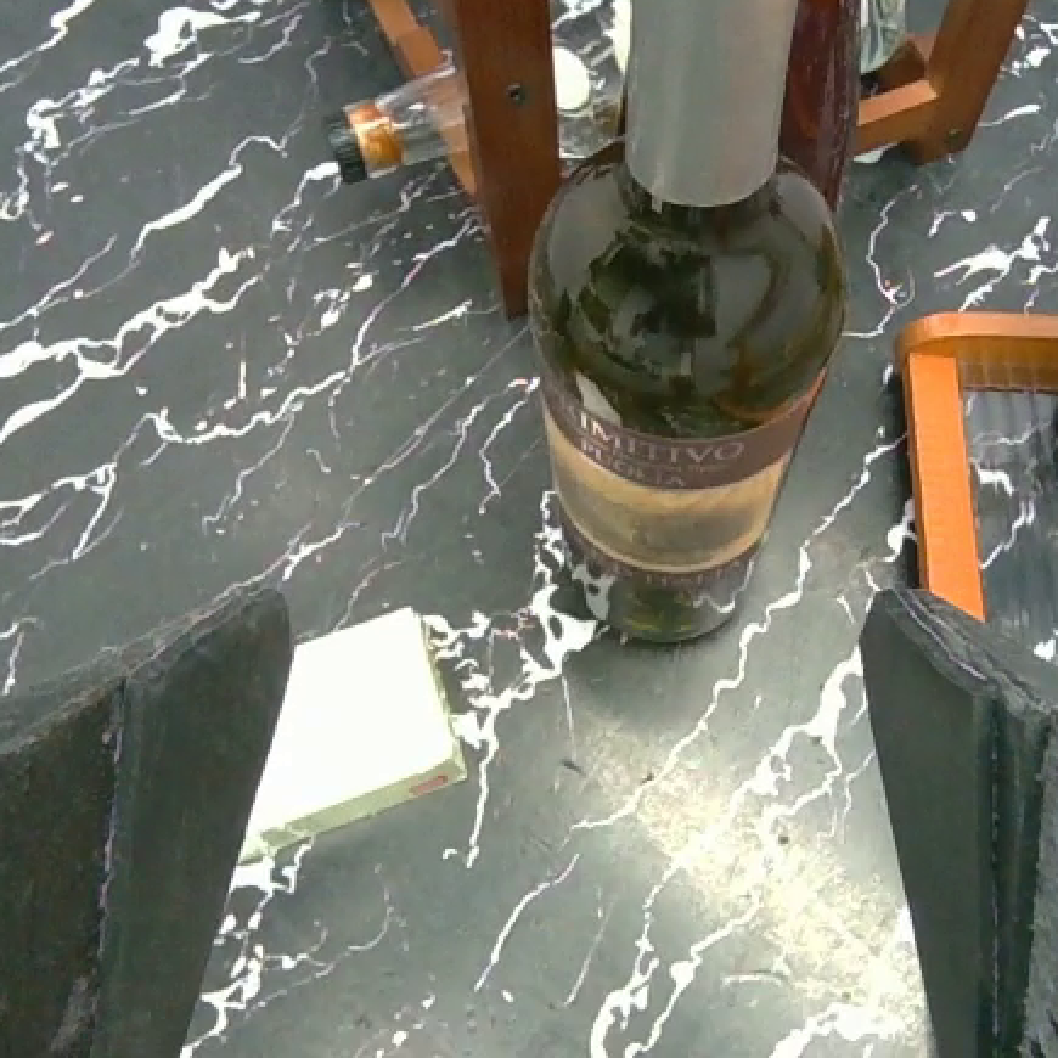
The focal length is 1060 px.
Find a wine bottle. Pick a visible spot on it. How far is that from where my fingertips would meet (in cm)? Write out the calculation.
Where the fingertips would meet: pixel (578, 610), depth: about 14.9 cm
Wine bottle: pixel (687, 244), depth: about 20.8 cm
Ahead = object depth - fingertip depth = 20.8 - 14.9 = 5.9 cm
Right of the fingertips: about 1.8 cm
Down from the fingertips: about -6.5 cm
Total distance = sqrt(ahead^2 + right^2 + down^2) = sqrt(5.9^2 + 1.8^2 + (-6.5)^2) = 9.0 cm
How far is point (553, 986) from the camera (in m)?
0.344
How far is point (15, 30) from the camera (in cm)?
52.1
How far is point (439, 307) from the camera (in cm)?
45.4
